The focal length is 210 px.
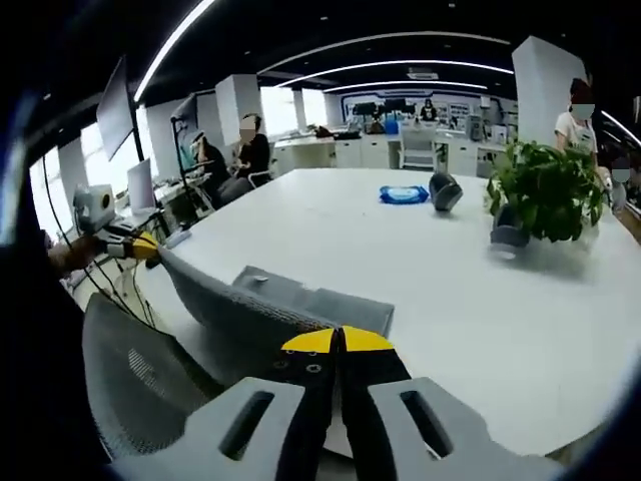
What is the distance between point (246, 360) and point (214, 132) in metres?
5.154

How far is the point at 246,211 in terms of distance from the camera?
32.86 inches

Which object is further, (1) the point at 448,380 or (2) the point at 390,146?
(2) the point at 390,146

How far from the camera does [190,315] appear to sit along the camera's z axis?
36.2cm

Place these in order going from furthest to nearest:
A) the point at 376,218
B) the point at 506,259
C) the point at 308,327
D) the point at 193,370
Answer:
the point at 376,218 → the point at 506,259 → the point at 193,370 → the point at 308,327

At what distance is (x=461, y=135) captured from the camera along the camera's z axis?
2652 millimetres

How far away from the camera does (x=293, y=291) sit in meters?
0.409

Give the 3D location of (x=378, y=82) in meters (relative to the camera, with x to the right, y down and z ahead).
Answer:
(1.515, -4.912, 5.526)

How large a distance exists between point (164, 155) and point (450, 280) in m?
4.986

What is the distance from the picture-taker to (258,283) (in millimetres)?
440

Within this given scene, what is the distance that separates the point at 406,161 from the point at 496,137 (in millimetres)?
1771

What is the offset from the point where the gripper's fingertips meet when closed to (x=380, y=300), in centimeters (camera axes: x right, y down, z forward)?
(7.7, 6.6, 24.0)

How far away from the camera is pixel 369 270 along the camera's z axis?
0.443 m

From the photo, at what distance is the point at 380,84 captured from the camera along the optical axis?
5.602m

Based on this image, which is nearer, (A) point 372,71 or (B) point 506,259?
(B) point 506,259

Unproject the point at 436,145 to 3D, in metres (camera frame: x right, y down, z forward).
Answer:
(1.345, -1.127, 2.328)

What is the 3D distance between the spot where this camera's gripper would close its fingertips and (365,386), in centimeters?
7.2

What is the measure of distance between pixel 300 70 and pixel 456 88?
186.79 inches

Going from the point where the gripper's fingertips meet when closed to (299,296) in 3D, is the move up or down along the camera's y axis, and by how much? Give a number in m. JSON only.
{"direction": "down", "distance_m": 0.066}

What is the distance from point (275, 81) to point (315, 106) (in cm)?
171.4

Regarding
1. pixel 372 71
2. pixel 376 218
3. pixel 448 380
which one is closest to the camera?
pixel 448 380

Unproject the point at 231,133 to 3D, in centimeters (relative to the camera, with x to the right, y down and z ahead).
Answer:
(-215.6, -215.7, 386.6)

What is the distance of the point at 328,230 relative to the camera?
1.996 feet

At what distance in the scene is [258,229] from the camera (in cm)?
67.4

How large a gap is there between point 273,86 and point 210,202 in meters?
4.526

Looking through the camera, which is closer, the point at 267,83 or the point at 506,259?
the point at 506,259

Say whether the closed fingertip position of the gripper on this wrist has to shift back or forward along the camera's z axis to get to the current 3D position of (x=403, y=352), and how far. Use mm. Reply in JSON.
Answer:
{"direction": "forward", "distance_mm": 140}
